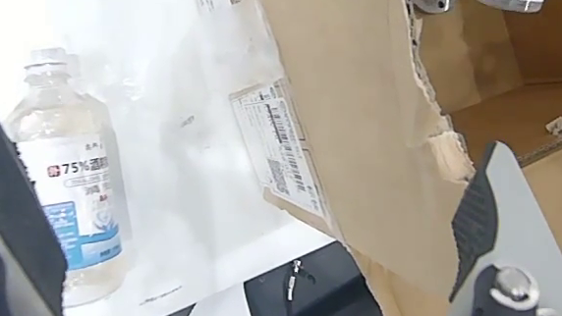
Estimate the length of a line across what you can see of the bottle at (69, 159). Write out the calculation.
Physical size: about 18.0 cm
Endpoints: (35, 51), (112, 291)
Apparent size = sqrt((112 - 35)^2 + (291 - 51)^2) = 252 px
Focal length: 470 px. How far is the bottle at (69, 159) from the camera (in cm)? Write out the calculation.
Distance from the camera = focal length * physical size / apparent size = 470 * 18.0 / 252 = 33.6 cm
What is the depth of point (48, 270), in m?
0.100
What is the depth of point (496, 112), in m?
0.410
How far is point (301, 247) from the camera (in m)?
0.422
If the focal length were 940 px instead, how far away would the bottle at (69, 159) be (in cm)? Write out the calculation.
Distance from the camera = focal length * physical size / apparent size = 940 * 18.0 / 252 = 67.1 cm
